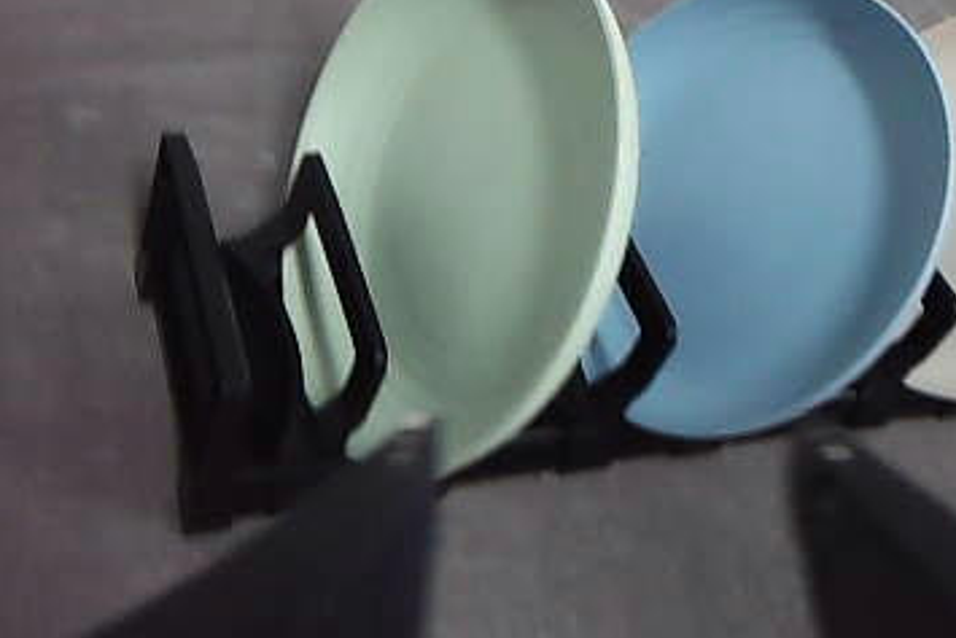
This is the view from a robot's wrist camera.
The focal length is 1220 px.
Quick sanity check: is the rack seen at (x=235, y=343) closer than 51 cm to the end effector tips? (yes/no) Yes
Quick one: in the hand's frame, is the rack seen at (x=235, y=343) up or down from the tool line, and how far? Down 10.8 cm
